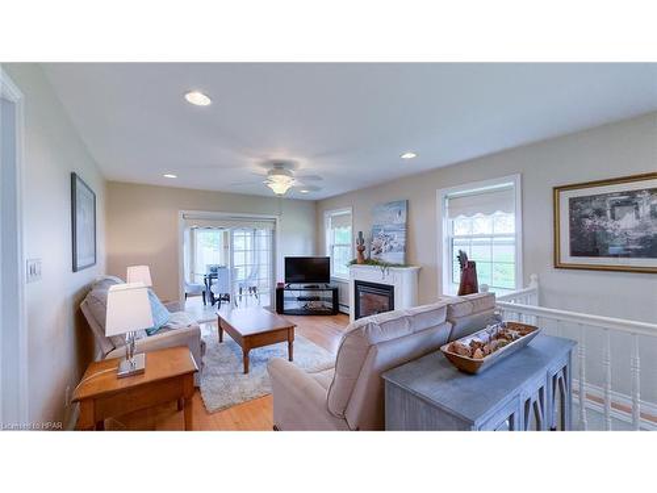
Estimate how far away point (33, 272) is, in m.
1.323
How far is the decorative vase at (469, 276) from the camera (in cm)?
218.8
